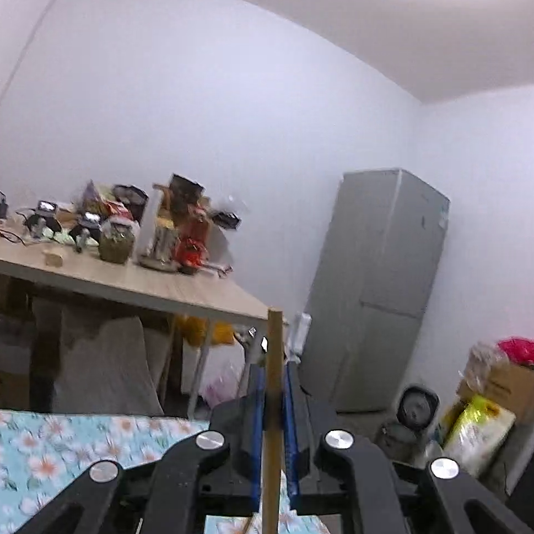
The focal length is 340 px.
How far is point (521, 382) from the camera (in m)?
1.336
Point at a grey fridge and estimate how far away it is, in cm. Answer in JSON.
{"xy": [377, 287], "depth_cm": 202.5}
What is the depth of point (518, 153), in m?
1.752
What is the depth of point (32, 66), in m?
1.465
